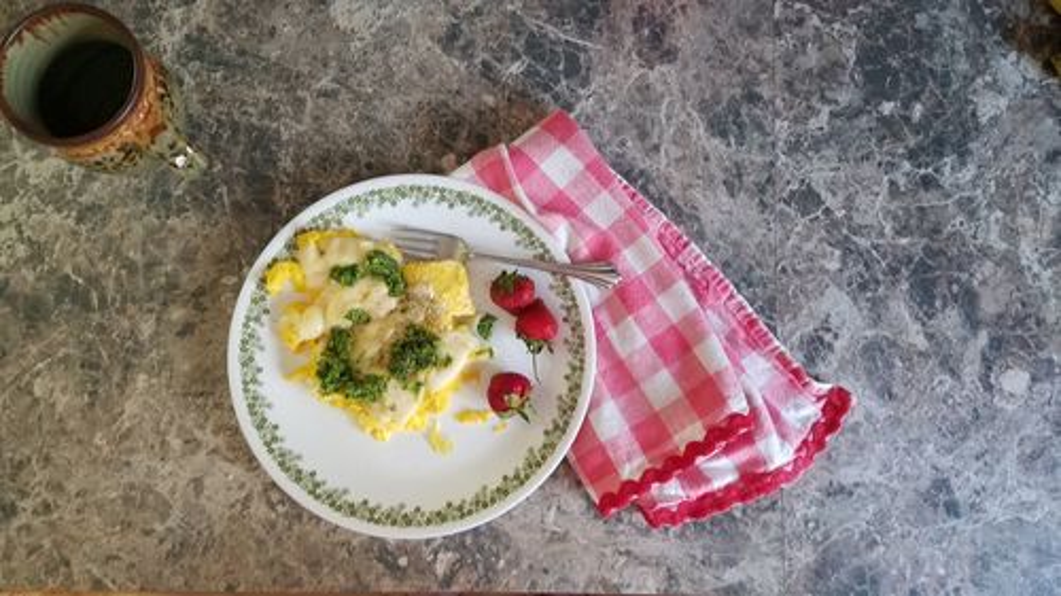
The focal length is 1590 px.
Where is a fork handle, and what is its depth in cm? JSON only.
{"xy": [569, 270], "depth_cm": 112.9}
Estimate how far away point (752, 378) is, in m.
1.16
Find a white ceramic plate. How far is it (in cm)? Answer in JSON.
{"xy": [408, 461], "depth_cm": 113.2}
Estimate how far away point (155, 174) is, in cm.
118.8
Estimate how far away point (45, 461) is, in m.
1.16
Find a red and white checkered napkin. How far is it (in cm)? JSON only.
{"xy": [665, 346], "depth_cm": 115.1}
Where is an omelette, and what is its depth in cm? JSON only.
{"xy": [376, 329], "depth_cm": 110.9}
